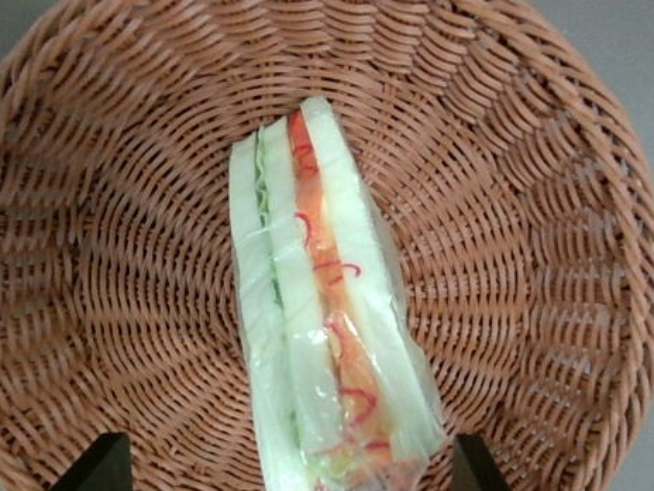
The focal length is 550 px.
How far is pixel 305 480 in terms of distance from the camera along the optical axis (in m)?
0.14

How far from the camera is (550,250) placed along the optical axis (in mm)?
240

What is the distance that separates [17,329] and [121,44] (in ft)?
0.43

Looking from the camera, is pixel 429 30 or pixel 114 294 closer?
pixel 429 30

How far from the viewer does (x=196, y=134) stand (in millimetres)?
247

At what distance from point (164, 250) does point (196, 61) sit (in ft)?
0.28

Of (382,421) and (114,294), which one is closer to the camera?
(382,421)

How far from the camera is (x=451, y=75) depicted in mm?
226

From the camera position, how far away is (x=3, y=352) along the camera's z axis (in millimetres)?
239

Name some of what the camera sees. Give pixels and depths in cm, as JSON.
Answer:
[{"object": "basket", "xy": [52, 203], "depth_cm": 24.6}]

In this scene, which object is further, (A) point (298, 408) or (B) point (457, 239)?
(B) point (457, 239)

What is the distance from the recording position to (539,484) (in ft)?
0.76

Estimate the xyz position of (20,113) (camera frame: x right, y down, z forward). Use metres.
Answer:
(-0.119, -0.051, 0.215)

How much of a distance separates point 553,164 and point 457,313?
0.08 m

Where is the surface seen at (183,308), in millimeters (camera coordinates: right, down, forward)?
(-68, 30, 259)

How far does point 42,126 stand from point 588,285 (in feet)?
0.77

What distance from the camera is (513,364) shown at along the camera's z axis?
25.8 cm

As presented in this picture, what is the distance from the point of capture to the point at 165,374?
266mm
